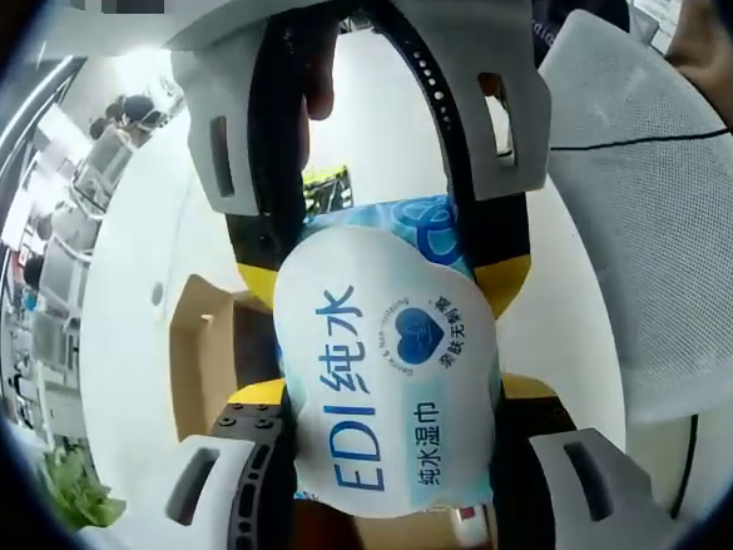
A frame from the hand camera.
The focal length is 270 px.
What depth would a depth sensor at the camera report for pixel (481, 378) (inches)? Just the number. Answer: 2.7
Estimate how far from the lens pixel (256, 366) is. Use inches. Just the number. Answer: 7.2
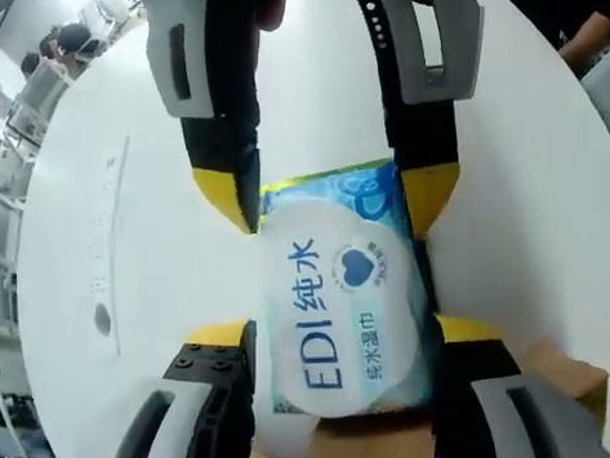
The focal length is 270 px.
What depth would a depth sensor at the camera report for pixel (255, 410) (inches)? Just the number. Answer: 7.1
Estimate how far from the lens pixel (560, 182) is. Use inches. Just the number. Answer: 5.8
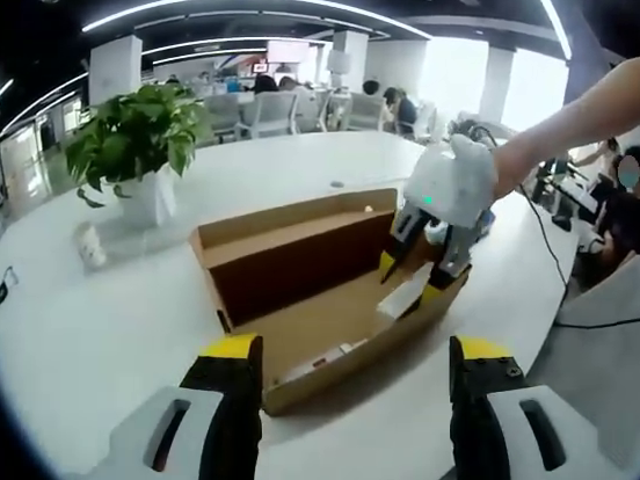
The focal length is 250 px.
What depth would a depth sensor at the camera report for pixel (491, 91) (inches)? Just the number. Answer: 131.4
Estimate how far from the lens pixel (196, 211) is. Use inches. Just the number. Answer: 20.5
